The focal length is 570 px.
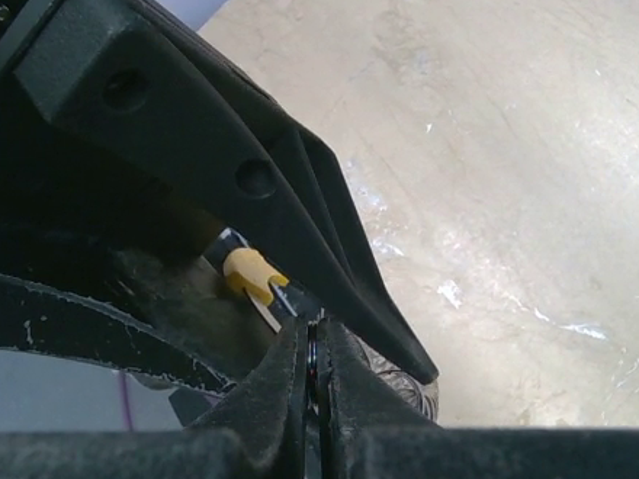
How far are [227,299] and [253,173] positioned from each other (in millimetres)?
62

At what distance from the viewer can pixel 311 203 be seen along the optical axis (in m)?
0.145

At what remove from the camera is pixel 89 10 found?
0.298 feet

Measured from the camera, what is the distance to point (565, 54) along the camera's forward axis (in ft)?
1.398

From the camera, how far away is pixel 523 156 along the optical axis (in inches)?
16.34

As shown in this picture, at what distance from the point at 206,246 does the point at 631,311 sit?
291 mm

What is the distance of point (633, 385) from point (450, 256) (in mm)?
144

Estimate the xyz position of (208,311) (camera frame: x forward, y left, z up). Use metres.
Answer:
(0.159, 0.031, -0.020)

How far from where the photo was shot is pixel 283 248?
0.424ft

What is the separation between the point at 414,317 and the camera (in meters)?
0.413

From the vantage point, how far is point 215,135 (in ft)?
0.361

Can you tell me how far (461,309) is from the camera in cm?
39.9

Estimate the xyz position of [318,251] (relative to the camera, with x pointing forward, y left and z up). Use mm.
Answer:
(133, 0, -3)

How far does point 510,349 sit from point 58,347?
316 mm

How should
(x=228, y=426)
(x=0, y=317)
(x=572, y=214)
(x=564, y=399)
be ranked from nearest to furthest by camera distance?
1. (x=228, y=426)
2. (x=0, y=317)
3. (x=564, y=399)
4. (x=572, y=214)

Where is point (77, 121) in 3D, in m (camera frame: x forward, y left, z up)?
(0.094, 0.040, 0.019)

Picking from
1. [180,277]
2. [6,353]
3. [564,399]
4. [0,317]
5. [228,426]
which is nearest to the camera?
[228,426]

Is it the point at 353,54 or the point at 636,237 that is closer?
the point at 636,237

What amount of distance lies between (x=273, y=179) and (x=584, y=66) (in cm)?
37.4

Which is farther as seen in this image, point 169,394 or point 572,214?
point 169,394

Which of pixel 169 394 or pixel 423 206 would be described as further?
pixel 169 394

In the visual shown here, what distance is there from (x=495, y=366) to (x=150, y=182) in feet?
0.989

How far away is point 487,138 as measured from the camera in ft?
1.417
